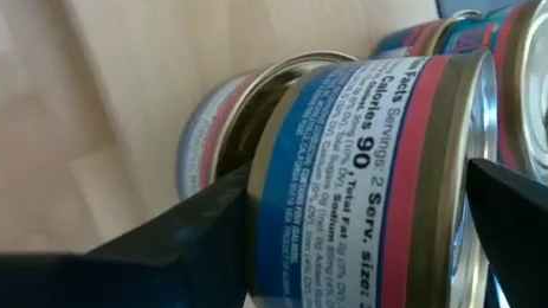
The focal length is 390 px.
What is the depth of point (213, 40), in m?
0.155
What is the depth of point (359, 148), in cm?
7.8
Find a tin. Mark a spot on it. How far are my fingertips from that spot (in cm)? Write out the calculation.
Where the fingertips would meet: at (367, 181), depth ~ 10.9 cm
Tin: at (366, 257), depth ~ 7.2 cm
Forward = object depth - fingertip depth = 7.2 - 10.9 = -3.7 cm
Right of the fingertips ~ -0.4 cm
Down from the fingertips ~ 0.8 cm
Straight-line distance = sqrt(forward**2 + right**2 + down**2) = sqrt((-3.7)**2 + (-0.4)**2 + 0.8**2) = 3.8 cm
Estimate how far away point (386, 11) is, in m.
0.218
